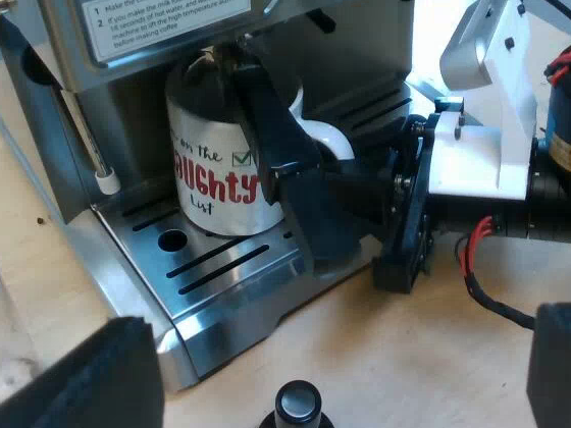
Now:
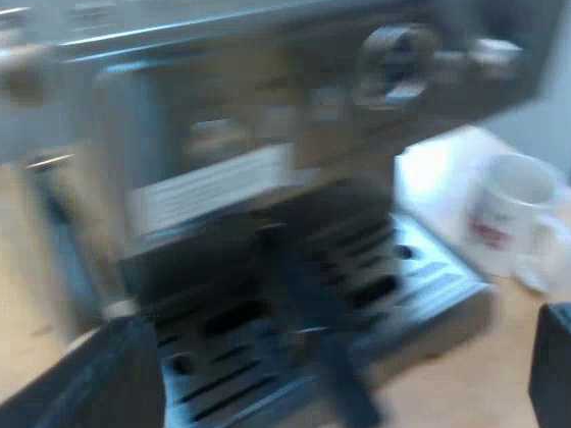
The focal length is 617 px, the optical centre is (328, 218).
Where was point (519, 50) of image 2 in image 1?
out of view
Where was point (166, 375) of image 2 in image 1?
[151, 252]
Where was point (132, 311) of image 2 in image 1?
[110, 188]
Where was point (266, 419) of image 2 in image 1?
[256, 290]
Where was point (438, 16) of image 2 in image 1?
out of view
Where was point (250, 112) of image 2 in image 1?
out of view
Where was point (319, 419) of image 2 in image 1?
[314, 292]
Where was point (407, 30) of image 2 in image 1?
out of view
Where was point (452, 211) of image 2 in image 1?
hidden
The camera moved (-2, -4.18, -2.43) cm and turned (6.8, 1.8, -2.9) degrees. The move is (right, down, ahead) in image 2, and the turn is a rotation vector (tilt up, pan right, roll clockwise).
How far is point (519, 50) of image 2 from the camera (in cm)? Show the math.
In image 1: out of view, so can't triangulate
Estimated depth ≈ 35.5 cm
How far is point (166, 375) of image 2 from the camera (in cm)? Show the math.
In image 1: (151, 252)
Lens distortion: small
Without the rotation = (151, 252) rotated by (-6.8, -1.8, 2.9) degrees = (124, 317)
Disparity in y = 317 − 375 = -58 px
Pixels from centre = 317 − 218 = 99 px
Depth = (focal length × move down − pixels from centre × move ahead) ÷ disparity = (617 × (-4.18) − 99 × (-2.43)) ÷ (-58) = (-2579.06 − (-240.57)) ÷ (-58) = -2338.49 ÷ (-58) = 40.3 cm
